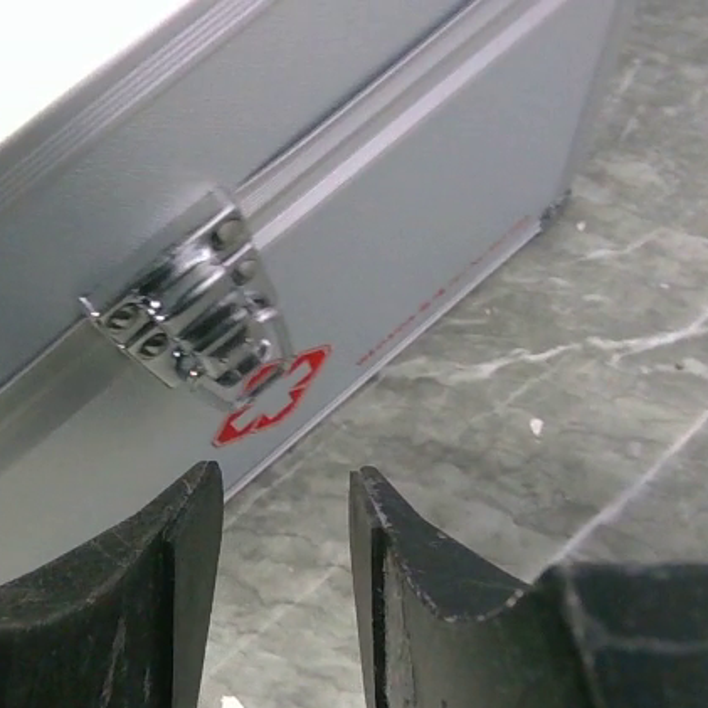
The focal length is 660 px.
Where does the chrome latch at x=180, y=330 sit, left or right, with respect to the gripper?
Left

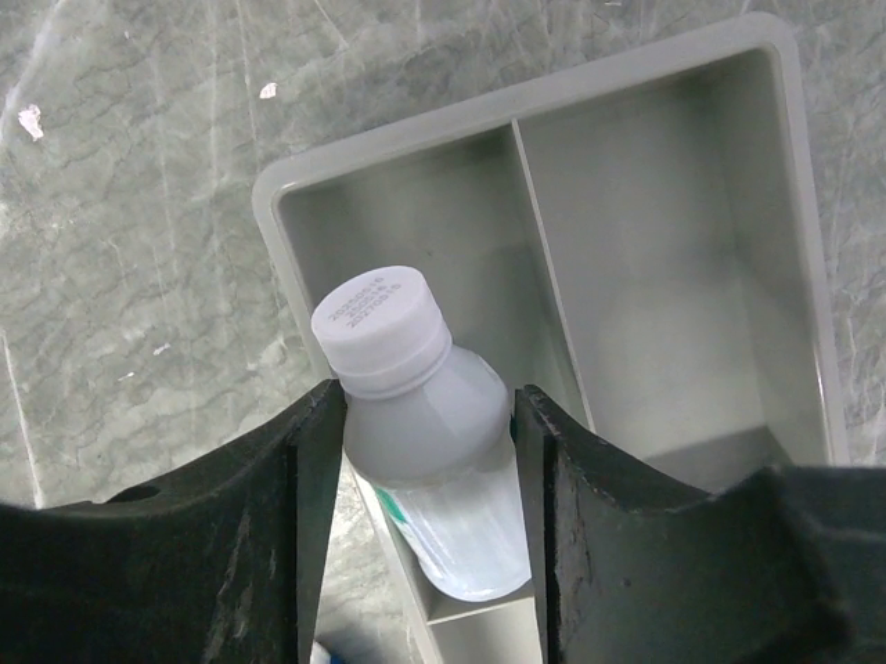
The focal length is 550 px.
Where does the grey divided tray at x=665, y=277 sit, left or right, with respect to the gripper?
Right

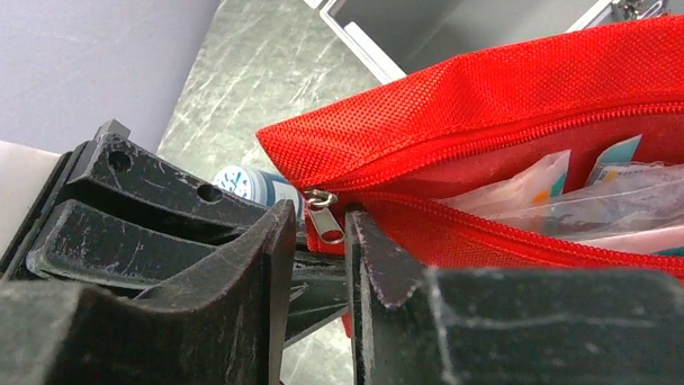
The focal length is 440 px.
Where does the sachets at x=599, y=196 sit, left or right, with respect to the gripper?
Right

